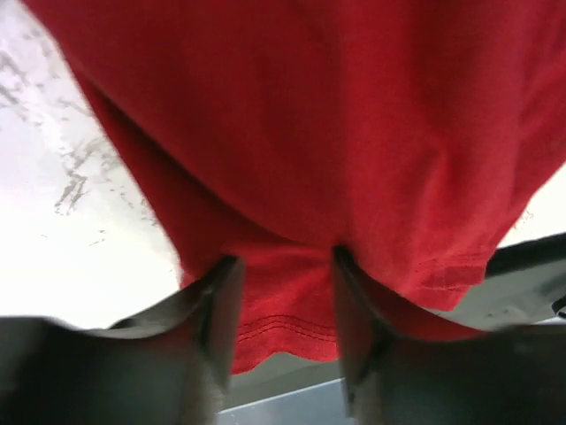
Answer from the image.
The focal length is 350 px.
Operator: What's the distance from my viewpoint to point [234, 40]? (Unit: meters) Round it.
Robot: 0.08 meters
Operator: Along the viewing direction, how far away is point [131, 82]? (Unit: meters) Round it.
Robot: 0.08 meters
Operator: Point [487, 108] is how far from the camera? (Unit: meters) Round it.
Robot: 0.11 meters
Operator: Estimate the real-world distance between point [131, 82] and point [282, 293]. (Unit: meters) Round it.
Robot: 0.10 meters
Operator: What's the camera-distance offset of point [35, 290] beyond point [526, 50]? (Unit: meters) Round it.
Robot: 0.03 meters
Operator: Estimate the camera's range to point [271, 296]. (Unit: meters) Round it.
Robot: 0.15 meters
